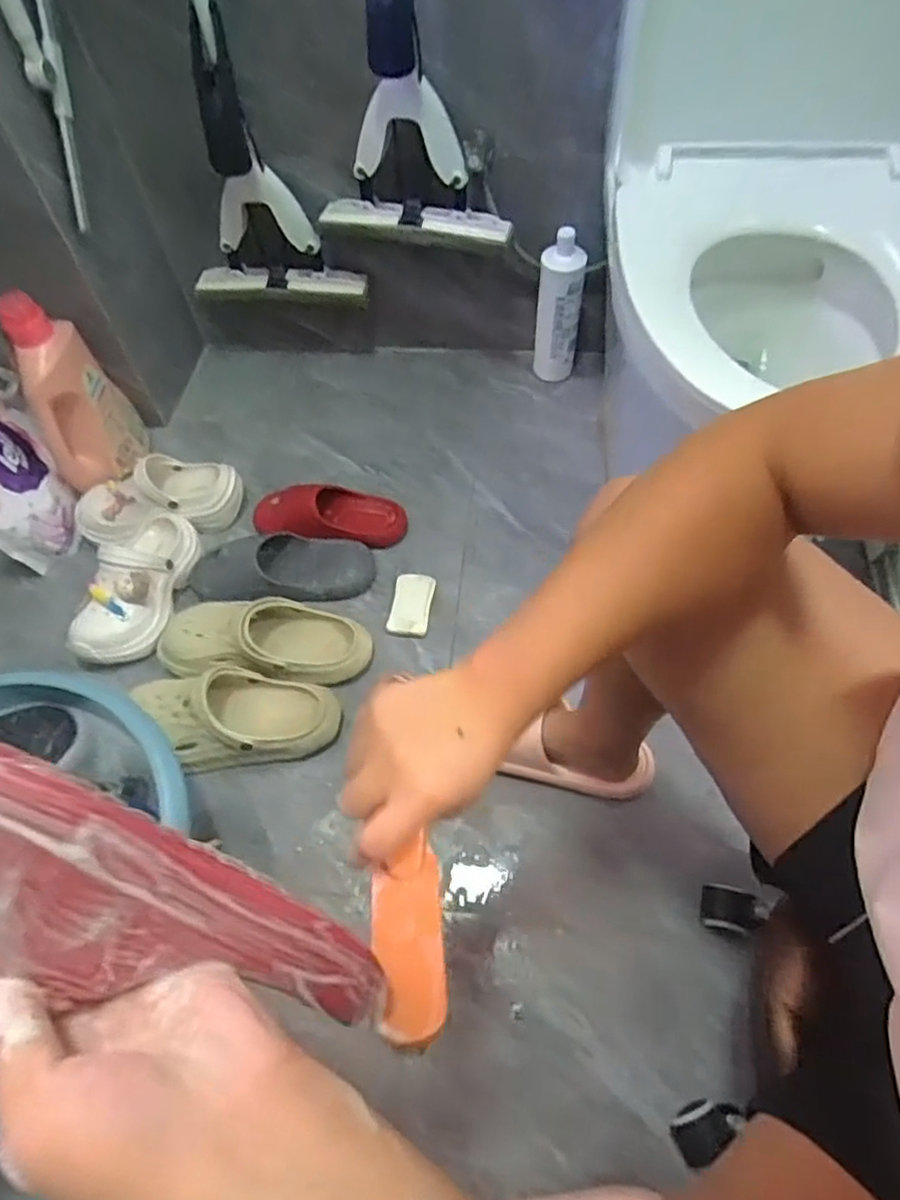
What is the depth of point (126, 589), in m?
0.933
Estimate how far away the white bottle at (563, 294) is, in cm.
118.2
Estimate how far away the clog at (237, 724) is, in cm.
87.4
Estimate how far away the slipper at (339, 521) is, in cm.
107.5
